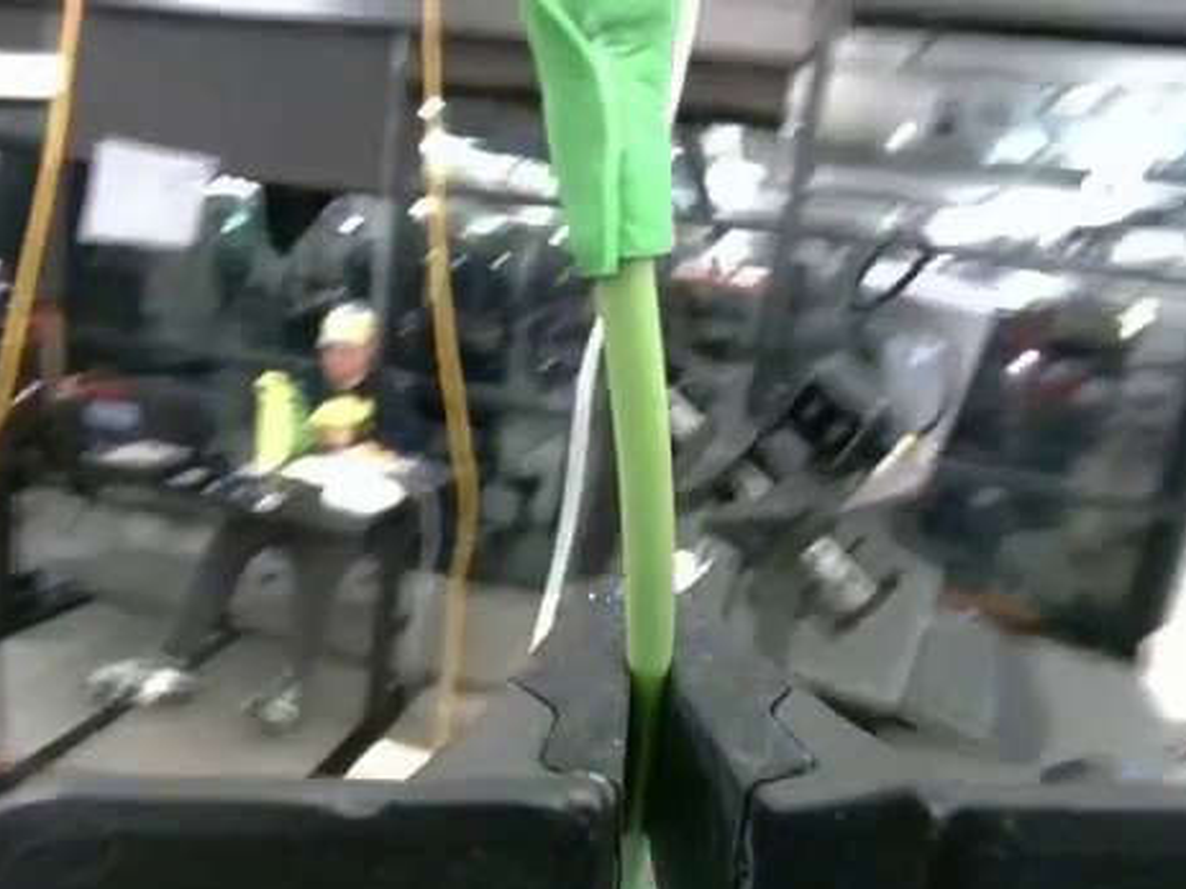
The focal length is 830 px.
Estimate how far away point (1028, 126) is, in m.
3.073
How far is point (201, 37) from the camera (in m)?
3.298
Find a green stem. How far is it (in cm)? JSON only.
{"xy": [626, 293], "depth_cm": 7.5}
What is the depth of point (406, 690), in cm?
265.4
